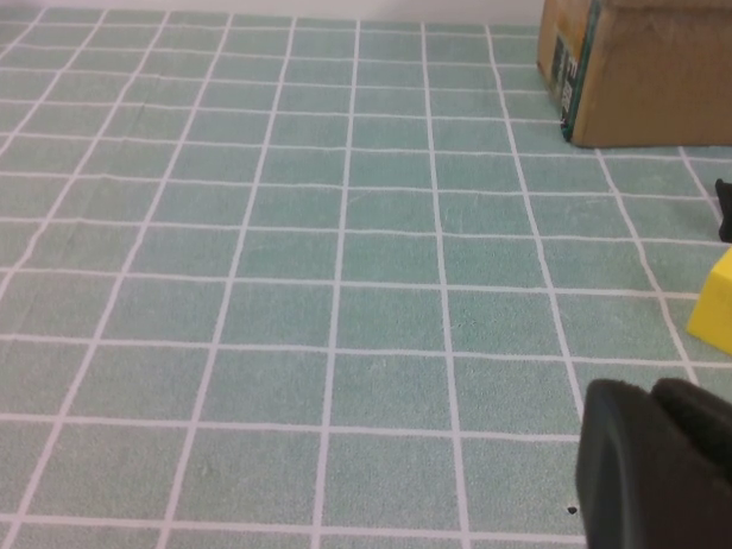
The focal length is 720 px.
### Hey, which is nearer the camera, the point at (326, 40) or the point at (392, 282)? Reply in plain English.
When the point at (326, 40) and the point at (392, 282) are compared by distance to the camera, the closer is the point at (392, 282).

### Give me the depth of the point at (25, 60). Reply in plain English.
In this image, the depth of the point at (25, 60) is roughly 48.9 centimetres.

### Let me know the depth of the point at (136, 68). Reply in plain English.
The point at (136, 68) sits 48.4 centimetres from the camera.

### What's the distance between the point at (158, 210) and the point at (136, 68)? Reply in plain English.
The direct distance between the point at (158, 210) and the point at (136, 68) works out to 16.6 centimetres.

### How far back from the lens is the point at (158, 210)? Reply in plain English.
In this image, the depth of the point at (158, 210) is roughly 36.4 centimetres.

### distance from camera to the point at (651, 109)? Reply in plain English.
The point at (651, 109) appears at a camera distance of 40.2 centimetres.

